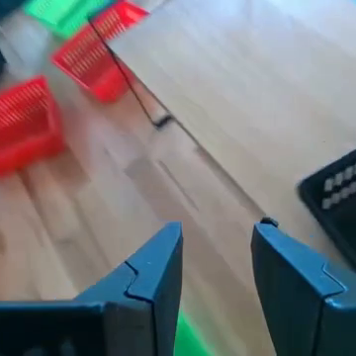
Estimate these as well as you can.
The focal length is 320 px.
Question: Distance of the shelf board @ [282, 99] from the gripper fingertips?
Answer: roughly 19.4 cm

